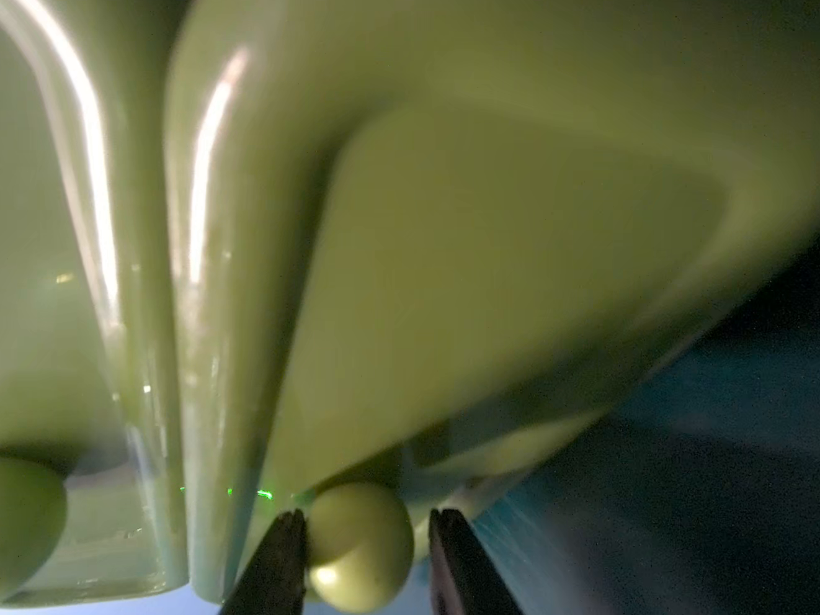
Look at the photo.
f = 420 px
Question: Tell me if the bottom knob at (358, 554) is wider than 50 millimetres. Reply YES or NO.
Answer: NO

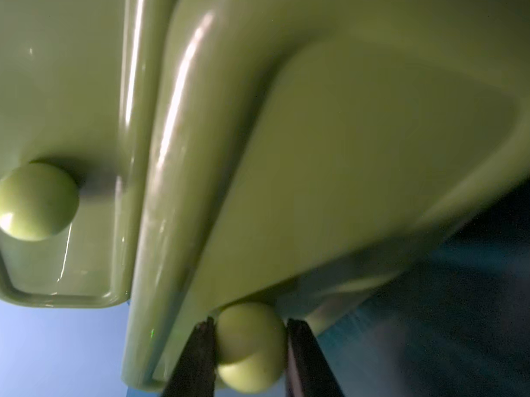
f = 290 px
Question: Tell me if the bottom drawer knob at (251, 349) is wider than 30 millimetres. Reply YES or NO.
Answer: NO

